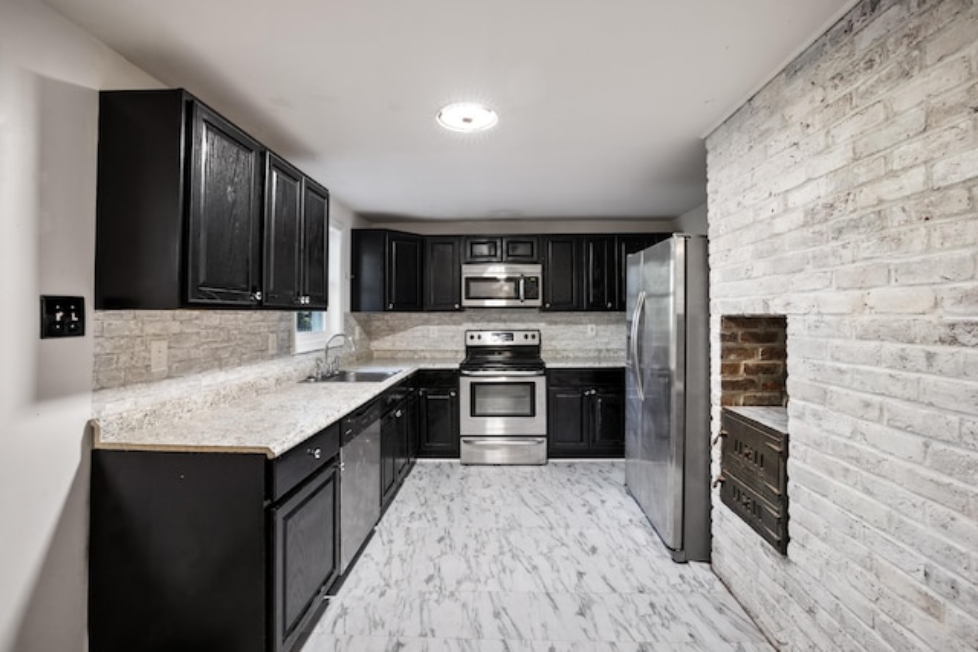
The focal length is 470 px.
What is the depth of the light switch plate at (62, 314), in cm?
149.8
